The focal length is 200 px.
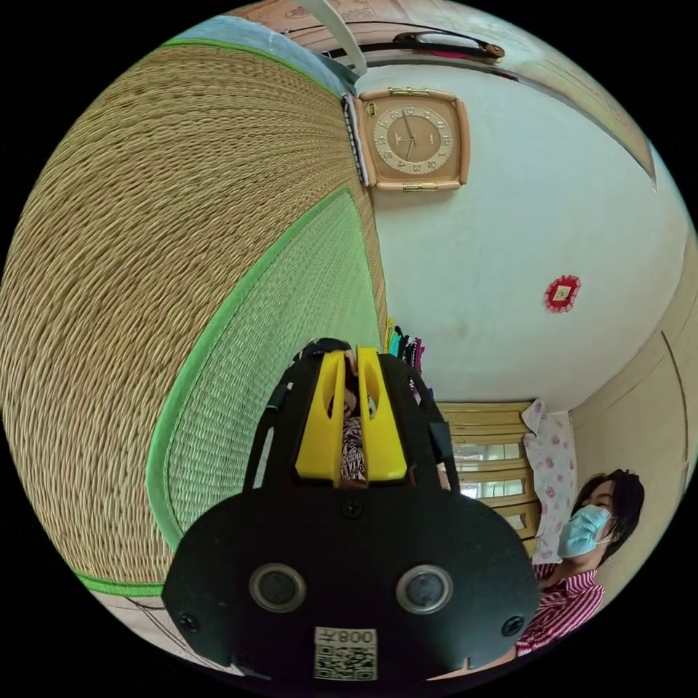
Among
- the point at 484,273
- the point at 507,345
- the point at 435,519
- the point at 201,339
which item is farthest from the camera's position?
the point at 507,345

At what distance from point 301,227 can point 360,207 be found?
0.451m

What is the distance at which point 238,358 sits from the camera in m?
0.156

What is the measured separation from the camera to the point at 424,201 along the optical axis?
67.5 cm

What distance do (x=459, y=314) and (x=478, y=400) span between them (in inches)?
53.32

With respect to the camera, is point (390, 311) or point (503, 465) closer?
point (390, 311)

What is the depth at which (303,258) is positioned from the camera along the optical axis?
0.257 meters

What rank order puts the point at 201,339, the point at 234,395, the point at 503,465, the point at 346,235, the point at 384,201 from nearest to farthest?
the point at 201,339, the point at 234,395, the point at 346,235, the point at 384,201, the point at 503,465

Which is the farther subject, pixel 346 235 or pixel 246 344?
pixel 346 235

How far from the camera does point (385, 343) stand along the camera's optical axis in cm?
118.1

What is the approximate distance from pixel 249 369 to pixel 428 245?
3.159 feet

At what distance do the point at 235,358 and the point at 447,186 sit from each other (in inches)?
34.03

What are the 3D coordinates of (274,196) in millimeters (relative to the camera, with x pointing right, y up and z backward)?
(-88, 179, -180)

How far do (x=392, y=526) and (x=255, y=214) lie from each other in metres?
0.242

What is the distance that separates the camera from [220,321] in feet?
0.445

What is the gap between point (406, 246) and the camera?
0.870 meters

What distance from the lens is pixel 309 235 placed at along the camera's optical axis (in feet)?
0.878

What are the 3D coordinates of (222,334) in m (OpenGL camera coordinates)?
(-0.100, 0.015, -0.138)

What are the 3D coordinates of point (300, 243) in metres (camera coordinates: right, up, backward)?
(-0.070, 0.149, -0.246)

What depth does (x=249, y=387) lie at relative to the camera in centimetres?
16.8

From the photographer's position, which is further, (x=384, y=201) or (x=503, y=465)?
(x=503, y=465)

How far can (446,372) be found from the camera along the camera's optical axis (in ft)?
5.380

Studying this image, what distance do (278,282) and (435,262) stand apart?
93.2 centimetres
